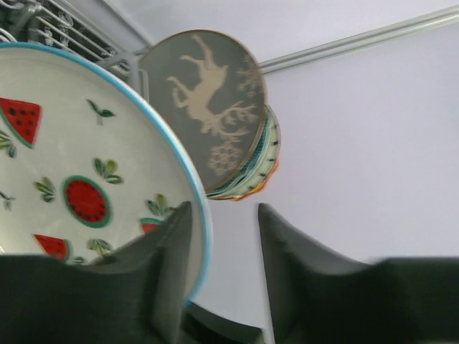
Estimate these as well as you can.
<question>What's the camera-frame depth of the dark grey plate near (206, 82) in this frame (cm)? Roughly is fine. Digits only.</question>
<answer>35</answer>
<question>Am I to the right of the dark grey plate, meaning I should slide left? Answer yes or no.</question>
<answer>Yes.</answer>
